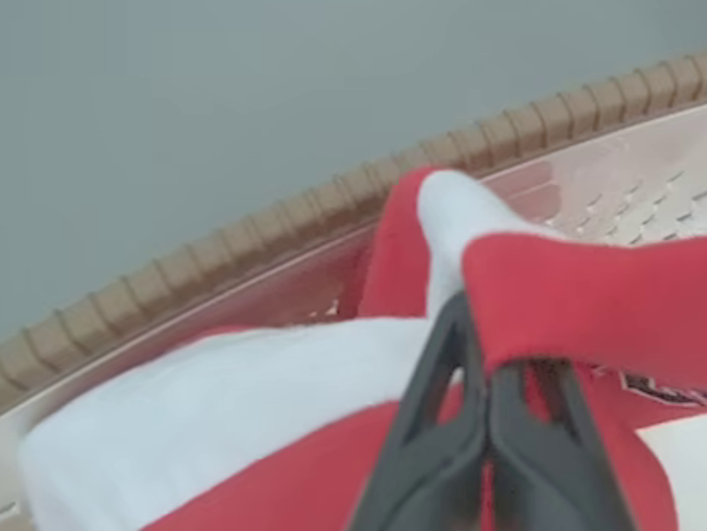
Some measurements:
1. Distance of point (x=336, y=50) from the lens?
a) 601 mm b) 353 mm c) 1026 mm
b
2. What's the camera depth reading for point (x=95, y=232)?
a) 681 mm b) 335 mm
b
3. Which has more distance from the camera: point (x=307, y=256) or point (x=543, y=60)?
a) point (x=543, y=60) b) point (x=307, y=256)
a
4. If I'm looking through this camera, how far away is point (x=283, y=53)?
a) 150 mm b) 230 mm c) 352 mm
c
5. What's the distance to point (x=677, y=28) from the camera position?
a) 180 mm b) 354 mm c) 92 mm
b
